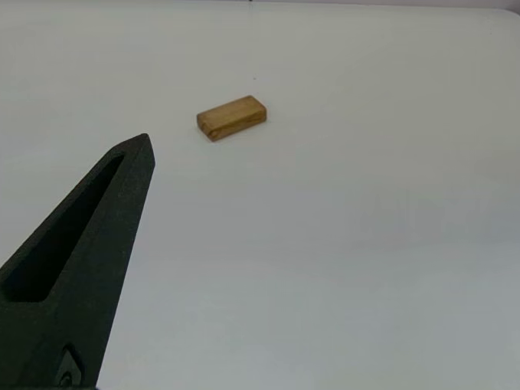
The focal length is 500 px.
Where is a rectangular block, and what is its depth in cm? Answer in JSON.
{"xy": [232, 117], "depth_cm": 48.9}
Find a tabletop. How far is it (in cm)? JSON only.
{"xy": [341, 287], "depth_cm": 37.1}
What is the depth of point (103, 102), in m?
0.535
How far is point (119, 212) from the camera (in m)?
0.102
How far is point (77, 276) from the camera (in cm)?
8.4
